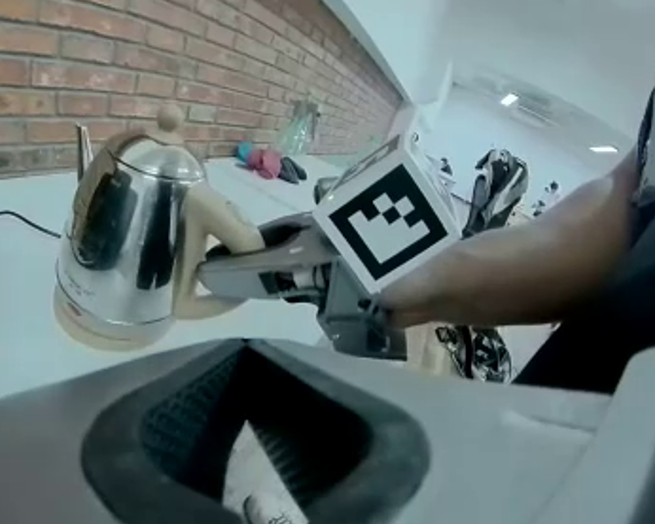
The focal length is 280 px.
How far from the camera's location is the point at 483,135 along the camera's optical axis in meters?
5.591

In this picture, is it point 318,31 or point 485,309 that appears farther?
point 318,31

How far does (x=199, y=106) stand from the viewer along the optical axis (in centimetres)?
67.5

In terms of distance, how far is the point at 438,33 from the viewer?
8.045 feet

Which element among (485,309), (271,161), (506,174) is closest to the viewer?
(485,309)

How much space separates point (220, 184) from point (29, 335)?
0.597 meters

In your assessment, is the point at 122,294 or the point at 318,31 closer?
the point at 122,294

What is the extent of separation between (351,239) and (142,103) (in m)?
0.659

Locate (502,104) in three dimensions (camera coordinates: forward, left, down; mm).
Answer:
(5248, -3837, -2977)

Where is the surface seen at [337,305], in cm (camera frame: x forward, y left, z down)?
(19.8, -0.7, 2.9)

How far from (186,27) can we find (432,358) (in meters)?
2.040

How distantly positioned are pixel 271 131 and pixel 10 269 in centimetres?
104.1

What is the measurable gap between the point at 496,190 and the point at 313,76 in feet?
5.588

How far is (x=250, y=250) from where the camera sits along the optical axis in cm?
23.1

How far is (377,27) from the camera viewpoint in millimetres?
1139

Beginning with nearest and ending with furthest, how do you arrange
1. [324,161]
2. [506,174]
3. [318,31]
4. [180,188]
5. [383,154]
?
[383,154] → [180,188] → [318,31] → [324,161] → [506,174]

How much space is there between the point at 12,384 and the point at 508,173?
8.798 feet

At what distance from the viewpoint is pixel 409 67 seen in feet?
6.599

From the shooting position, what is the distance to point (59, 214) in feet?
1.112

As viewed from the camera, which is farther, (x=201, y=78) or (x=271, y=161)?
(x=271, y=161)

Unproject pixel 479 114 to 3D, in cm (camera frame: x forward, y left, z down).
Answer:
(552.2, -340.5, -290.1)

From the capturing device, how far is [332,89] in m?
1.362

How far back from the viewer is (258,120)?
95.6cm
